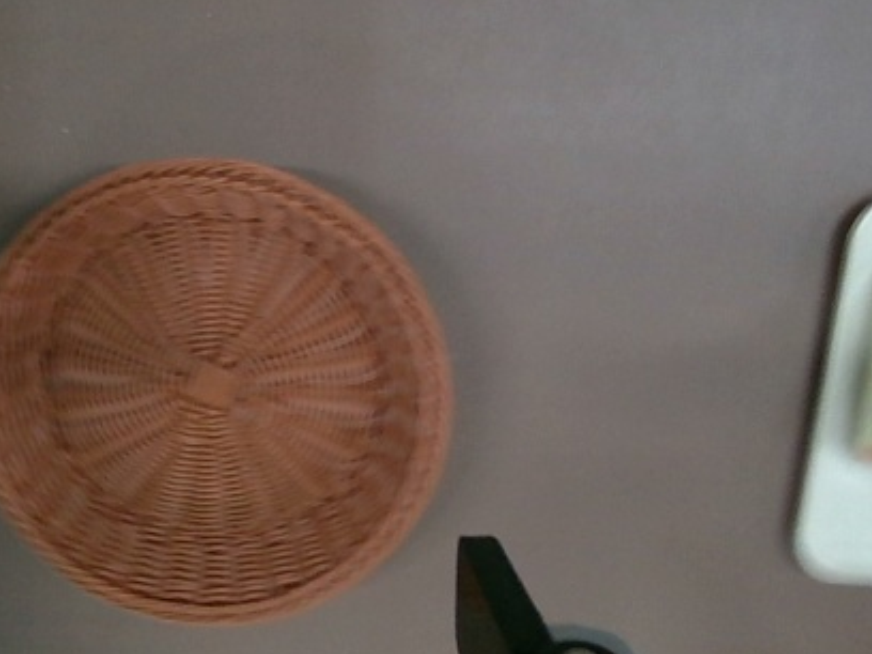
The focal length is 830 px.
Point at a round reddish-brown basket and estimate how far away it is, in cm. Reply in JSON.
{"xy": [208, 390], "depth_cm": 53.7}
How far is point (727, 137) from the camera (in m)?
0.517
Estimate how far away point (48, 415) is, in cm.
53.9
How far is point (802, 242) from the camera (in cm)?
52.8
